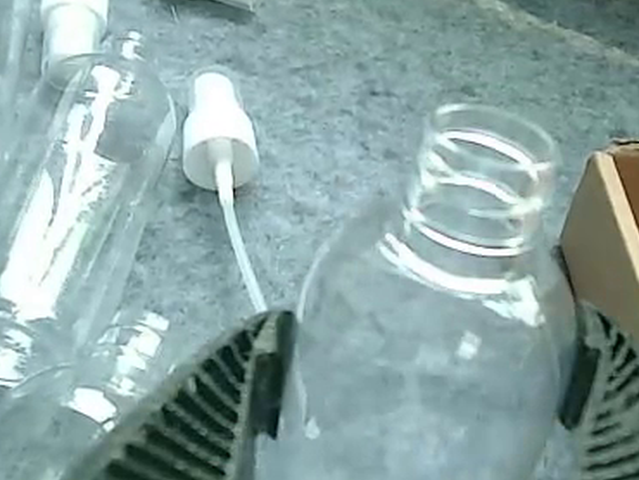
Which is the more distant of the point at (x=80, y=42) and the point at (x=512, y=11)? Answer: the point at (x=512, y=11)
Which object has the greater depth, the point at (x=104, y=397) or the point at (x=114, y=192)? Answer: the point at (x=114, y=192)
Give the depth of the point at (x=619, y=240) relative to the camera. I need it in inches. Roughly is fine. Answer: about 8 inches
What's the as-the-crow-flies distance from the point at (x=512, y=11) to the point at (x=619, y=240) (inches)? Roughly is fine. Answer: about 6 inches
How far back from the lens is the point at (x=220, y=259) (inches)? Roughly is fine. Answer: about 9 inches
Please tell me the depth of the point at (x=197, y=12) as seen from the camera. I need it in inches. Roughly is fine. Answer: about 12 inches
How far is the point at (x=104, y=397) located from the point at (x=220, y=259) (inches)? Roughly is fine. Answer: about 2 inches
